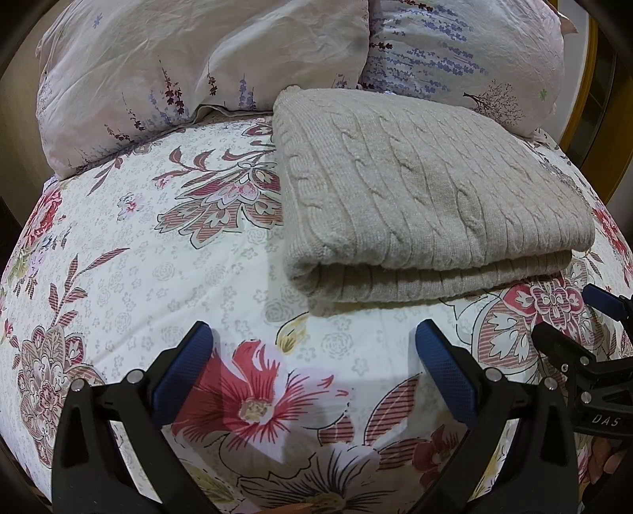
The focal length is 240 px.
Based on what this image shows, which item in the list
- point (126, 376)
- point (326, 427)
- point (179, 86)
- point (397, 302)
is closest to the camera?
point (126, 376)

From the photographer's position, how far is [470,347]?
9.7 centimetres

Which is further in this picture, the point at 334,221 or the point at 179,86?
the point at 179,86

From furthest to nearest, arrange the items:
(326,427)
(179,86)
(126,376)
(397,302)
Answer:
(179,86) > (397,302) > (326,427) > (126,376)

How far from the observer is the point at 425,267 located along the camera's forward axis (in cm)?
9.7

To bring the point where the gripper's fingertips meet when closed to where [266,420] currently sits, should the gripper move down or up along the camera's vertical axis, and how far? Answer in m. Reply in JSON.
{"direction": "down", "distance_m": 0.031}

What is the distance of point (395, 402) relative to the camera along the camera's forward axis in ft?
0.280

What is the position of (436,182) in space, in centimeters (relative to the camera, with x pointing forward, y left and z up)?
(10.2, -5.8, 3.7)

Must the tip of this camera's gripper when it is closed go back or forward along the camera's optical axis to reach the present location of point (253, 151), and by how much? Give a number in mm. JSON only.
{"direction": "forward", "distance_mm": 64}

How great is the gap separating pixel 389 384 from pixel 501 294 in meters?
0.088

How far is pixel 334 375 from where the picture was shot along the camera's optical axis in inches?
3.68

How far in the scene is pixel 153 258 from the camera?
12.7 centimetres

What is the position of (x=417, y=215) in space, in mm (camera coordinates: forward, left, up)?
(95, -43, 18)

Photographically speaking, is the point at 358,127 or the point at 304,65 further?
the point at 304,65

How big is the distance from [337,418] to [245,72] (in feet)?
0.962

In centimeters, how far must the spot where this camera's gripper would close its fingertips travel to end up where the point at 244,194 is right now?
9.7

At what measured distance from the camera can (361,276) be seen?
0.328 ft

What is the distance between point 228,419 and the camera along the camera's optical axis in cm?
8.1

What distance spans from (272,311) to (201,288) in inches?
1.61

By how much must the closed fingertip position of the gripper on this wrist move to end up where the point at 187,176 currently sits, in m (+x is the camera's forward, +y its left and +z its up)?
(0.047, 0.108, 0.104)

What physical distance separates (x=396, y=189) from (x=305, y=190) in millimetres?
40

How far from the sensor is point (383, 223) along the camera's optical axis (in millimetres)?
89

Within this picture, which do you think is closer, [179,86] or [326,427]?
[326,427]

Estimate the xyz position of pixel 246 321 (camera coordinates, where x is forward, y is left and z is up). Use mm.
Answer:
(107, 32, -29)

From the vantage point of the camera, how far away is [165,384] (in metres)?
0.063

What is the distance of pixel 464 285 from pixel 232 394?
0.398ft

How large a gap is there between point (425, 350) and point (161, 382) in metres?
0.104
